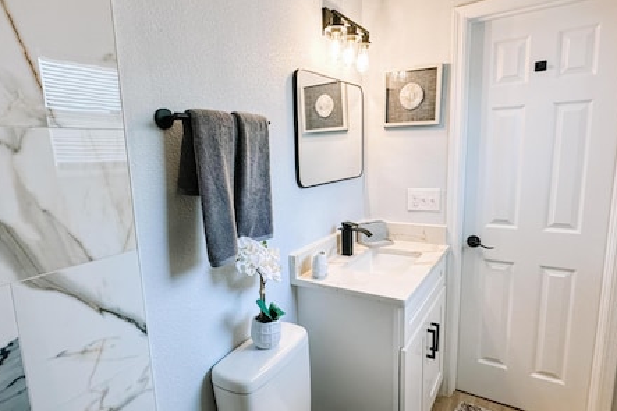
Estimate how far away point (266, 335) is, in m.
1.225
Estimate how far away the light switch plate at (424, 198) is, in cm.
199.8
